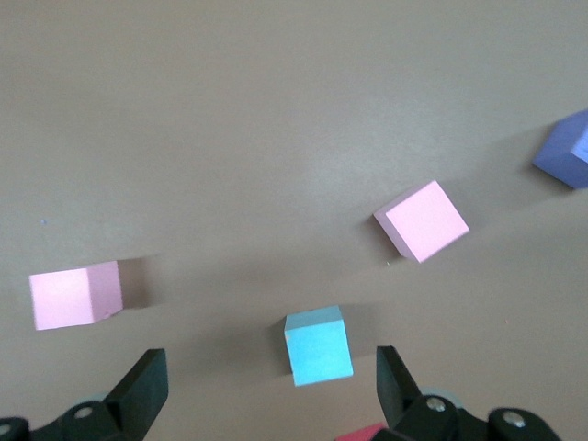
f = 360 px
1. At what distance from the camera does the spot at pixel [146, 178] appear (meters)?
0.42
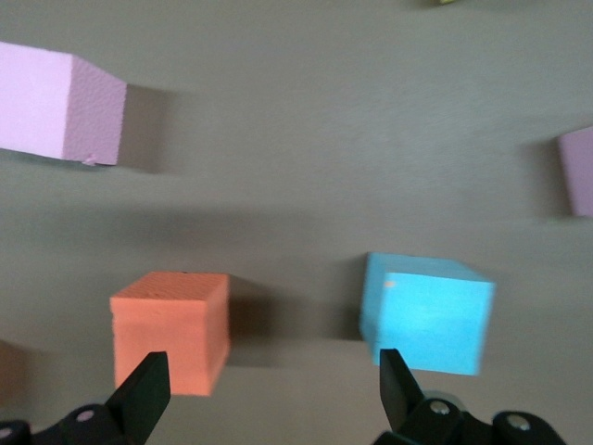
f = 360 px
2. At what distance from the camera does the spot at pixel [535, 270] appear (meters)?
0.26
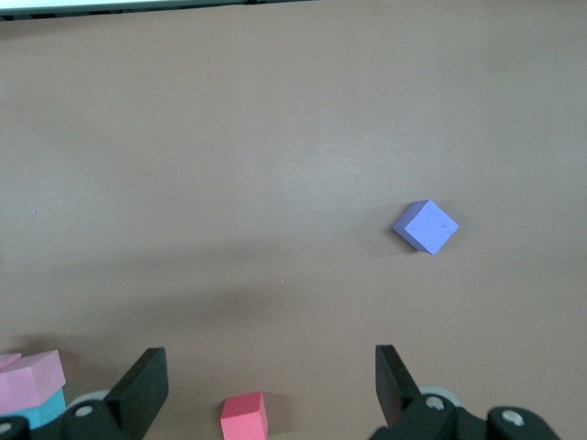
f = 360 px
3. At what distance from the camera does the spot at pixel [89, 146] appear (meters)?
0.57
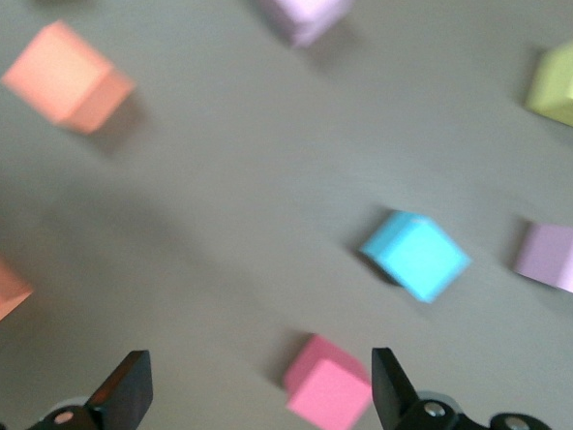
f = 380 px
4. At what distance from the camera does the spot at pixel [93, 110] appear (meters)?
0.35
